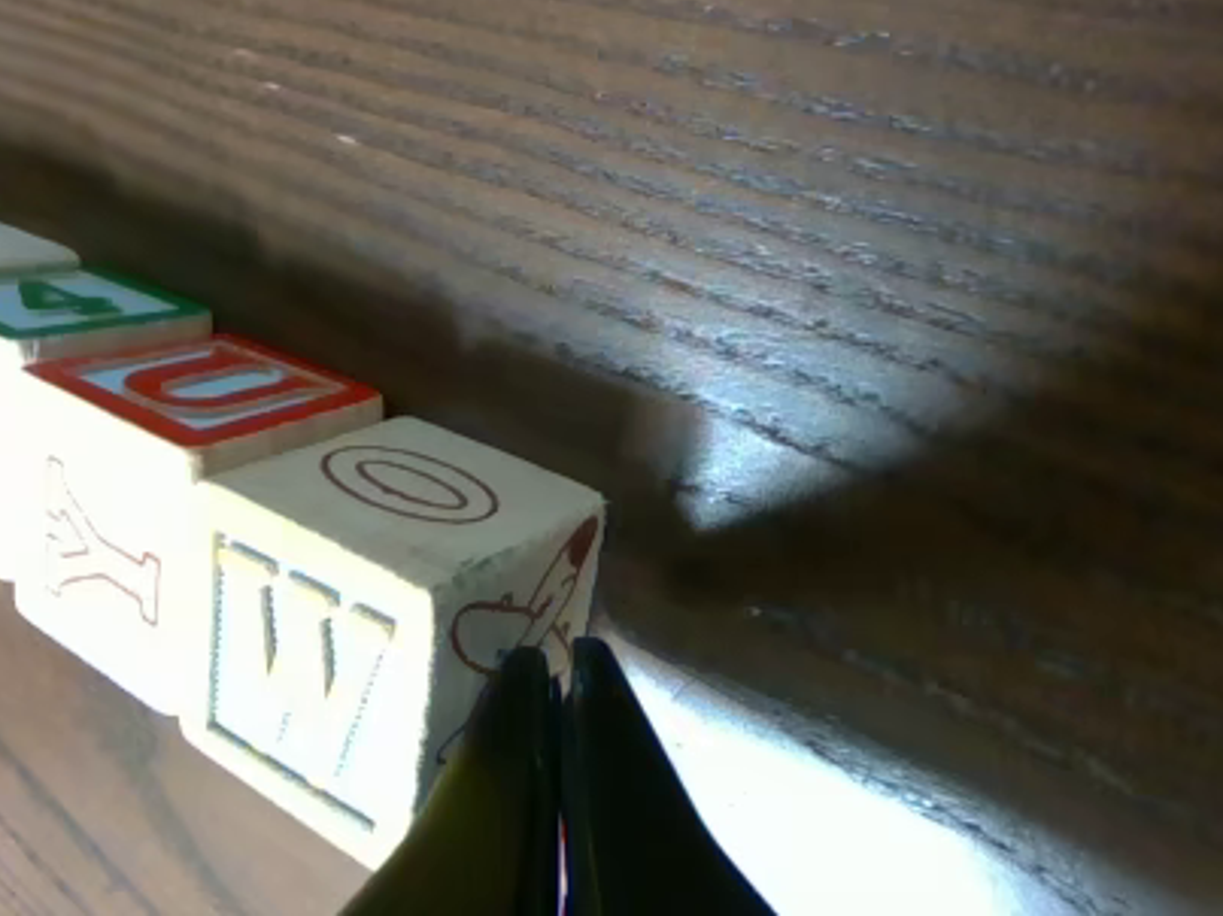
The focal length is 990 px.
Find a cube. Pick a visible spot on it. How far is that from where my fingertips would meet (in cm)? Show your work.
Where the fingertips would meet: at (538, 727), depth ≈ 9.5 cm
Cube: at (405, 547), depth ≈ 8.5 cm
Ahead = object depth - fingertip depth = 8.5 - 9.5 = -1.0 cm
Right of the fingertips ≈ -1.1 cm
Down from the fingertips ≈ -1.9 cm
Total distance = √(ahead² + right² + down²) = √((-1.0)² + (-1.1)² + (-1.9)²) = 2.4 cm
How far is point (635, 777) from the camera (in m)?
0.067
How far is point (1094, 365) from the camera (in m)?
0.078
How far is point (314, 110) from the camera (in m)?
0.116
